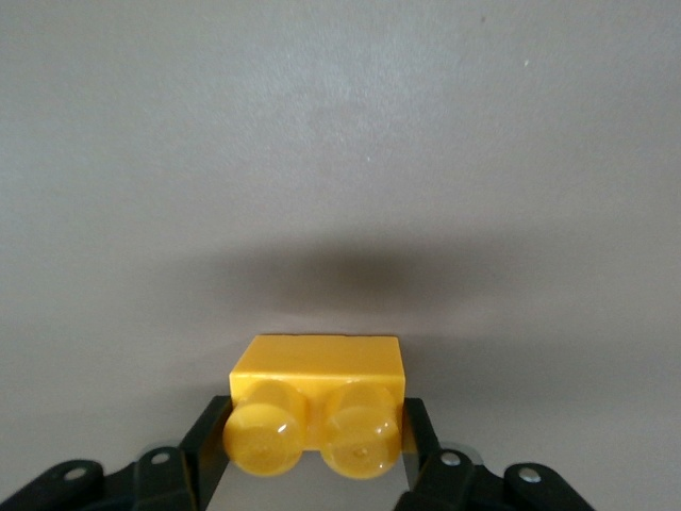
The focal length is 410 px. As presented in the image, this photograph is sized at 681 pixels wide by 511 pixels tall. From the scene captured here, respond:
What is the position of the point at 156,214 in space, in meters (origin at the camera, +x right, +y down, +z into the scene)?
(-0.079, -0.019, 0.174)

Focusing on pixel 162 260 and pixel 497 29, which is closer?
pixel 497 29

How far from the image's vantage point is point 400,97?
0.163m

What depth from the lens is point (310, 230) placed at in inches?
6.84

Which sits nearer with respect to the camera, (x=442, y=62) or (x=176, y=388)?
(x=442, y=62)

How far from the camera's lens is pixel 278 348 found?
0.545ft

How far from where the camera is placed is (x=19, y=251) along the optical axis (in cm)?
17.9

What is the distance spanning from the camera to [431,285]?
0.579 feet

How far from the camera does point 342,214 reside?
6.77 inches

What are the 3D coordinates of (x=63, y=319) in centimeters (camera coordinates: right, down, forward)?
(-12.7, 2.7, 18.5)

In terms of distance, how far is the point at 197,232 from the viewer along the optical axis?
17.5 cm

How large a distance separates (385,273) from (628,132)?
0.112 meters

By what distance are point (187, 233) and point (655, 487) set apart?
243 millimetres

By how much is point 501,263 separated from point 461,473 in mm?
94

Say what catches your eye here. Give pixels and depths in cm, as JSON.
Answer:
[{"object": "yellow block", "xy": [316, 395], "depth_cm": 14.6}]

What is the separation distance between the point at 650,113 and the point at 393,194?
0.106 m

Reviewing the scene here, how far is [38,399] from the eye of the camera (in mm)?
192
